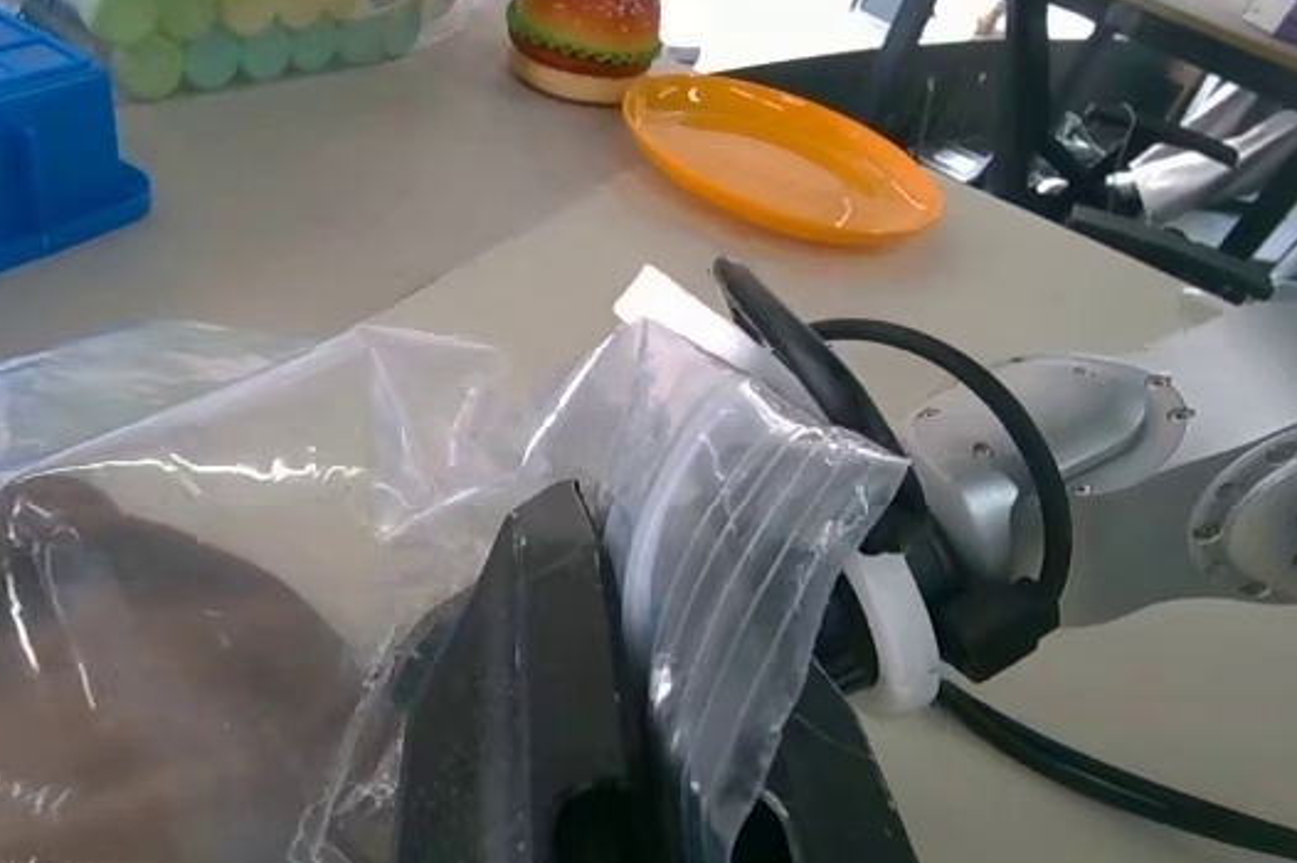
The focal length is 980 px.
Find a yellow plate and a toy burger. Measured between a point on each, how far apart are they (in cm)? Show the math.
Yellow plate: at (777, 159), depth ≈ 57.6 cm
Toy burger: at (588, 11), depth ≈ 56.0 cm
Gap in the image plane ≈ 14.0 cm
Depth gap = 57.6 - 56.0 = 1.6 cm
Distance = sqrt(gap in the image plane^2 + depth gap^2) = sqrt(14.0^2 + 1.6^2) = 14.1 cm
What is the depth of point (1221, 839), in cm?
25.7
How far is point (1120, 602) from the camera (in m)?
0.23
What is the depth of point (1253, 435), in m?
0.20
